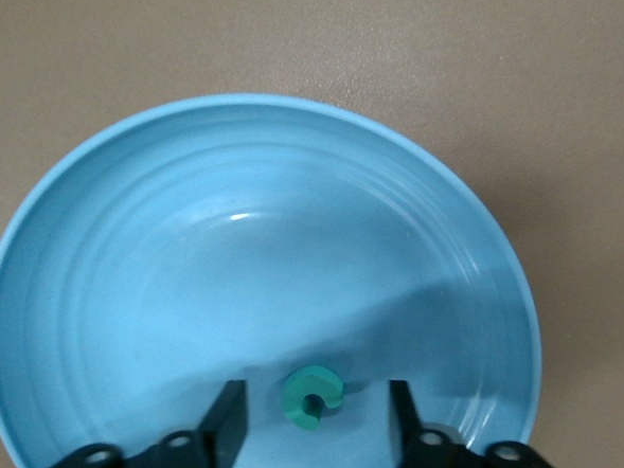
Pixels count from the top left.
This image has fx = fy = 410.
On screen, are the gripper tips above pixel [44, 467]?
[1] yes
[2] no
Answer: [1] yes
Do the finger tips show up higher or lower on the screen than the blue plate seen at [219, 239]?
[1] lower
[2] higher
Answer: [1] lower
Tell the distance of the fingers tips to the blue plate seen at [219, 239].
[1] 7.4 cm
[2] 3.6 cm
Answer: [1] 7.4 cm
